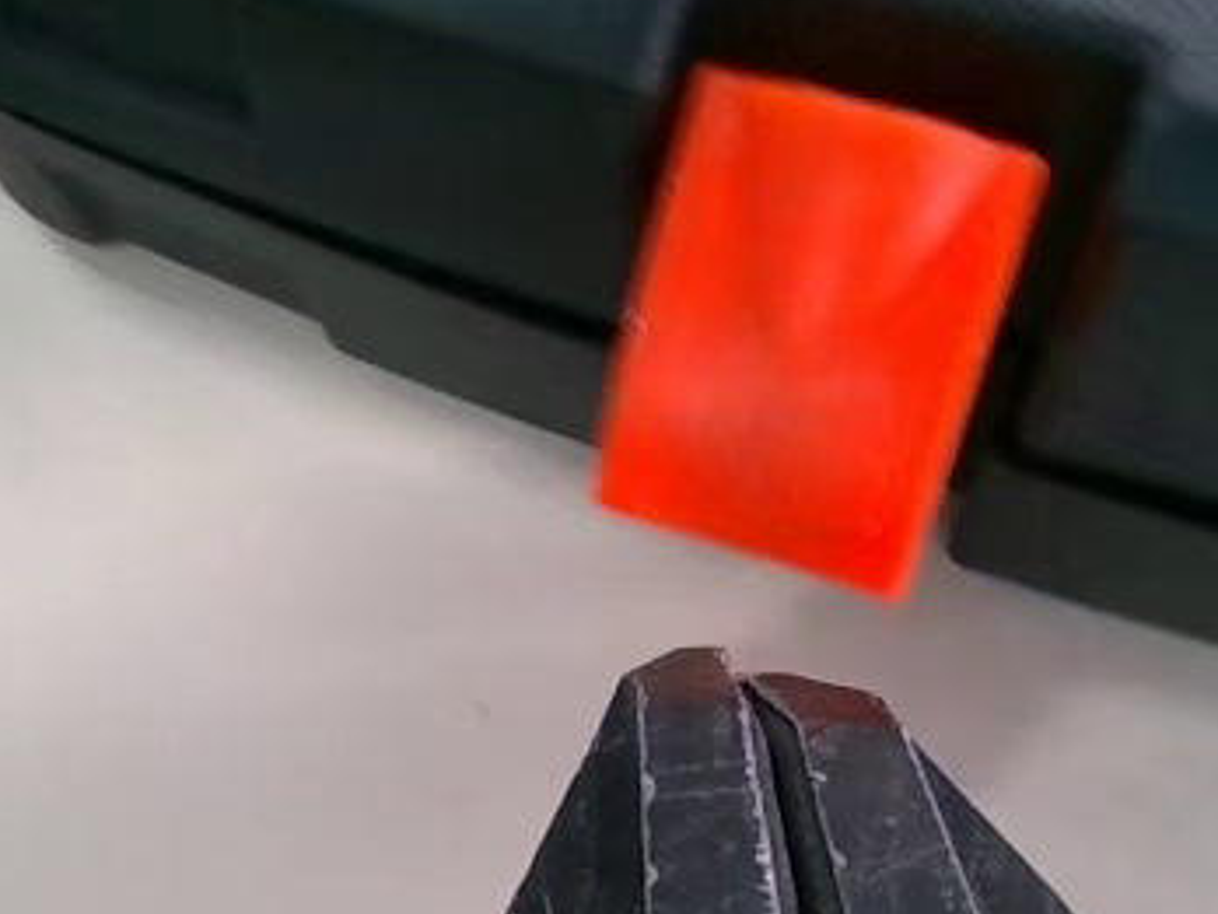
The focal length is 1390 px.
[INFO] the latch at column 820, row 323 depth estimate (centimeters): 10.9
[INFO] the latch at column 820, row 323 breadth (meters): 0.029
